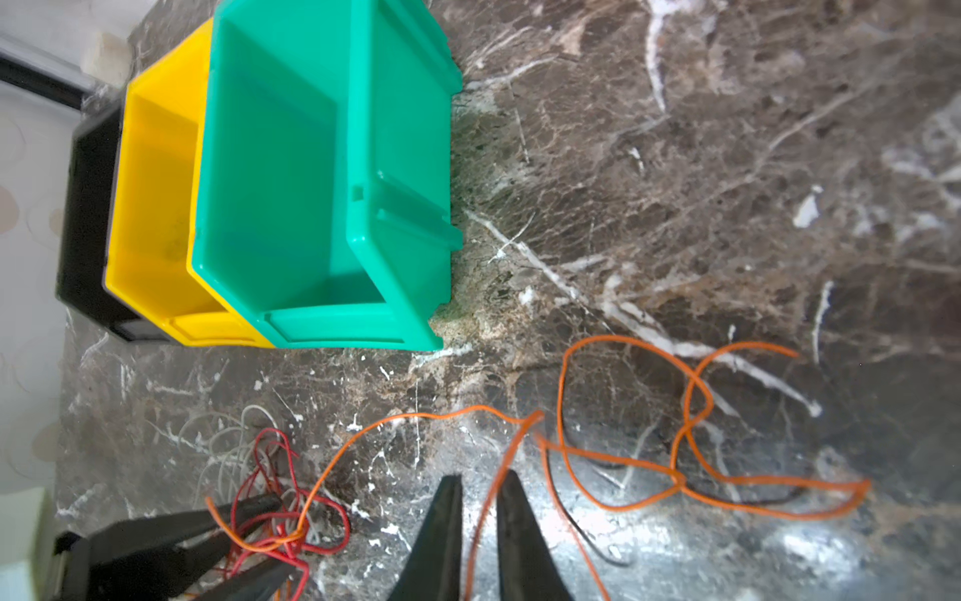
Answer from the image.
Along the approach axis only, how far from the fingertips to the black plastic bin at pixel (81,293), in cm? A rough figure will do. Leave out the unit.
20
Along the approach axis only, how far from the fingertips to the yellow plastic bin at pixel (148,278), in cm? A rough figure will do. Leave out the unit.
16
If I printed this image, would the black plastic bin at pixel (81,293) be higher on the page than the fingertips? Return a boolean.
True
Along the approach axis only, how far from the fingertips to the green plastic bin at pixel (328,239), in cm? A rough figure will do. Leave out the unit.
17
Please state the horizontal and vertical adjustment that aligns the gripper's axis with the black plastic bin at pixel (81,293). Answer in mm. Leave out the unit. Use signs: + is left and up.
(350, -40)
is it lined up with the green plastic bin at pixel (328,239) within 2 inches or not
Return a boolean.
False
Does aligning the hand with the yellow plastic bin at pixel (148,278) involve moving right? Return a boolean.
False
